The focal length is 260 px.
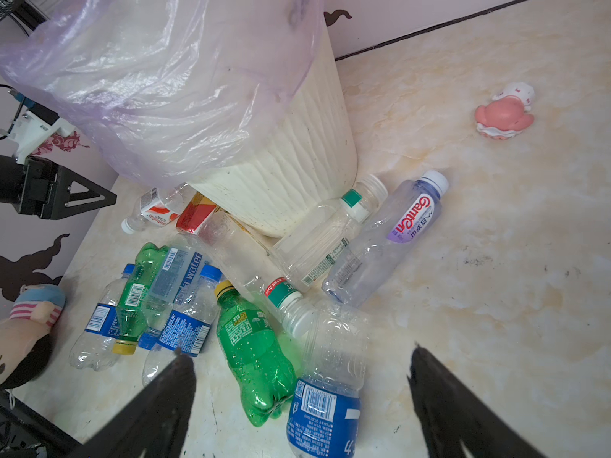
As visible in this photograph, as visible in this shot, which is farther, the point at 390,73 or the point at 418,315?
the point at 390,73

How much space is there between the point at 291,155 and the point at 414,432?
275 mm

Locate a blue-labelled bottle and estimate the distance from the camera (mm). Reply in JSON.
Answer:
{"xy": [327, 404], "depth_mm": 233}

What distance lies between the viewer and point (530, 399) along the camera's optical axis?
22.6 centimetres

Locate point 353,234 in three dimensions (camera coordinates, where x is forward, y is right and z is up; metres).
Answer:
(0.316, 0.059, -0.006)

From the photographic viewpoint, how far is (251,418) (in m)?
0.267

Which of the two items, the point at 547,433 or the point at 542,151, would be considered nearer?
the point at 547,433

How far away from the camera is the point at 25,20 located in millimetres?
566

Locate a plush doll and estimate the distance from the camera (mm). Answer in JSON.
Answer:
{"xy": [13, 337], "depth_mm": 461}

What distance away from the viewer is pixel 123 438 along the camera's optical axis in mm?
62

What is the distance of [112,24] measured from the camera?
13.5 centimetres

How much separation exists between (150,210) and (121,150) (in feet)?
1.075

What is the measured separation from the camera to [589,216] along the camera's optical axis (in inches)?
10.24

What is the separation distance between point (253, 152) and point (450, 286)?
0.246 m

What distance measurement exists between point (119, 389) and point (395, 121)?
59.3 cm

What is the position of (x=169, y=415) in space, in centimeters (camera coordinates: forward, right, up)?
(8.2, -4.2, -5.4)

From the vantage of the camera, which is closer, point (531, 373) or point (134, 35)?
point (134, 35)

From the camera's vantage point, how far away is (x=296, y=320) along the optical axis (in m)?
0.294

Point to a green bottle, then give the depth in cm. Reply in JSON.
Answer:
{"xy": [255, 357], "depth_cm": 28.5}

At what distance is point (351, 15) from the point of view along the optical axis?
1.669ft
